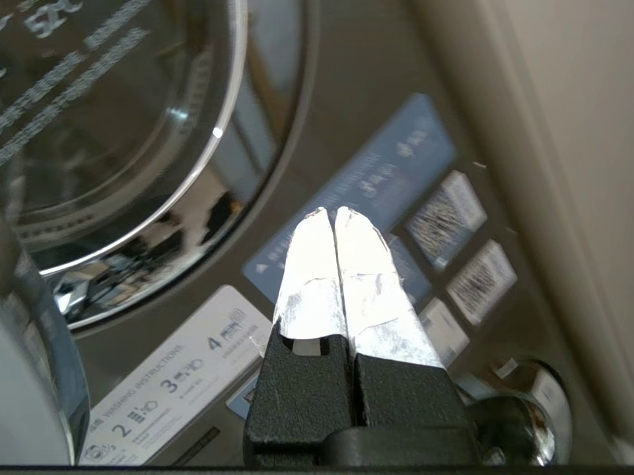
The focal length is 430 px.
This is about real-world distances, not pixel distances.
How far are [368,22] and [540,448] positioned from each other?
0.841 metres

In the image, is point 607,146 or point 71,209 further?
point 607,146

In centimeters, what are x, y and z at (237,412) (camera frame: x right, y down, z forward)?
(-9.5, 20.7, 50.0)

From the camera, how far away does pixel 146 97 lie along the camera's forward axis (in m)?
0.368

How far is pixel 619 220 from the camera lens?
0.772 metres

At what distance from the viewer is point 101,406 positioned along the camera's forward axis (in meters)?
0.428

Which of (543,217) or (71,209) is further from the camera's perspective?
(543,217)

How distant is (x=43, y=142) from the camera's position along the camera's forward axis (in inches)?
13.38

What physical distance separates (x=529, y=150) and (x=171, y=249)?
52.0 cm

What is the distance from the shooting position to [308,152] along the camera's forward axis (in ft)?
1.490

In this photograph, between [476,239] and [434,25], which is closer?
[434,25]

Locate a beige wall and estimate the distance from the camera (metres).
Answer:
(613, 165), 0.723 metres

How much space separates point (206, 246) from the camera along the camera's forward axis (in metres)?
0.427

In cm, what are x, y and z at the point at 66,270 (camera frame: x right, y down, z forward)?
(-22.7, 2.9, 37.5)

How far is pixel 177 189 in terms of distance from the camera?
401mm

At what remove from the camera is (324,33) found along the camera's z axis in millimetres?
434

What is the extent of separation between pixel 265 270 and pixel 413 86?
0.893 feet

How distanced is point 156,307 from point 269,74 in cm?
25.6
